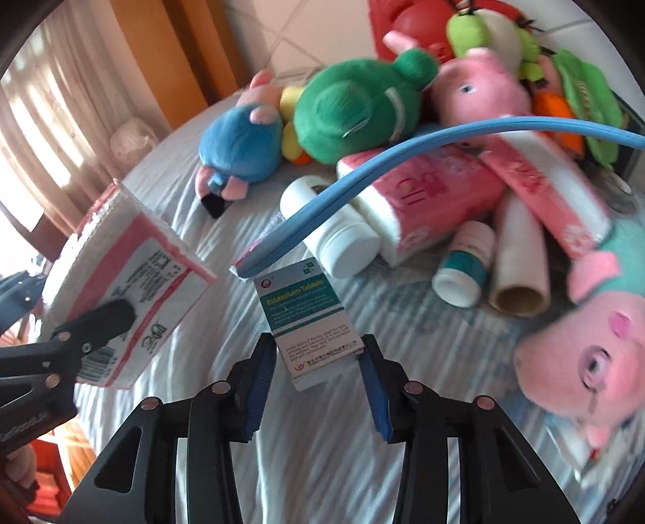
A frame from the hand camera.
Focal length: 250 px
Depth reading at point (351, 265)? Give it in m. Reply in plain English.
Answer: Its depth is about 0.169 m.
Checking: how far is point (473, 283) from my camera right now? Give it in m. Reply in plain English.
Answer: Approximately 0.141 m.
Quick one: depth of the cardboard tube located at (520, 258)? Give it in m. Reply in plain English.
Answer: I'd say 0.129 m.
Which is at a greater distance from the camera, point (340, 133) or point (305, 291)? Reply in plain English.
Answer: It's point (340, 133).
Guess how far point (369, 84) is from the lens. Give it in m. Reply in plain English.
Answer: 0.143 m.
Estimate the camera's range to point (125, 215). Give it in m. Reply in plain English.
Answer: 0.083 m from the camera.
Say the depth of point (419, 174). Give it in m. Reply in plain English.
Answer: Its depth is about 0.147 m.
